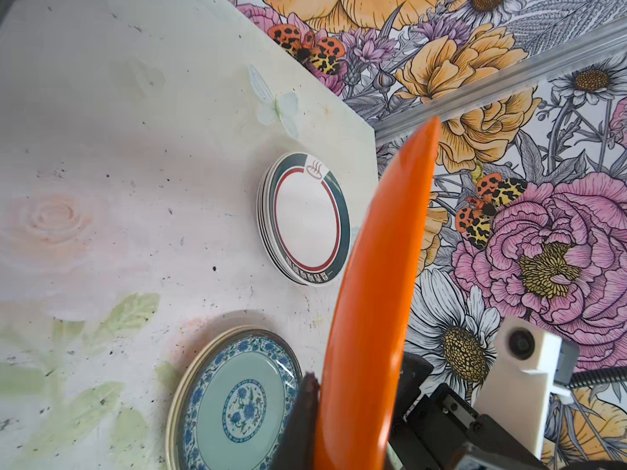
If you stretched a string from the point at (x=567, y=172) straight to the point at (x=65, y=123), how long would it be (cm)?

73.1 centimetres

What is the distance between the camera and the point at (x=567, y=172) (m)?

0.512 metres

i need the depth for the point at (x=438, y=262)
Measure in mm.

650 millimetres

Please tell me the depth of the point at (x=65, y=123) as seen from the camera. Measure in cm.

24.9 centimetres

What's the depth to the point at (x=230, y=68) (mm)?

390 millimetres

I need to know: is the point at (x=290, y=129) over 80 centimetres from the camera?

No

